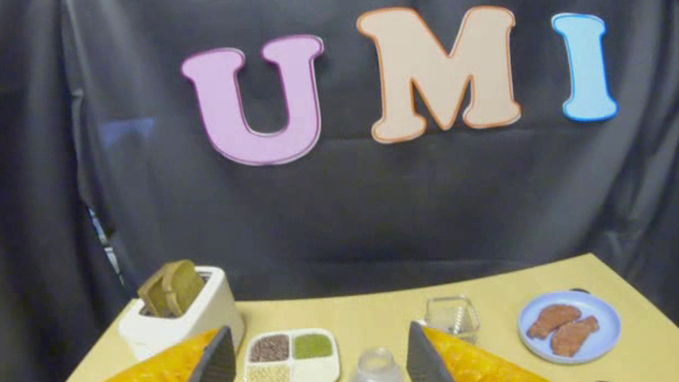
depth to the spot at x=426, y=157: 28.7 inches.
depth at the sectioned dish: 19.2 inches.
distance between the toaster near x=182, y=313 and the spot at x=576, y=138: 35.3 inches.
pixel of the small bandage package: Small bandage package not visible.
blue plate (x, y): x=569, y=327
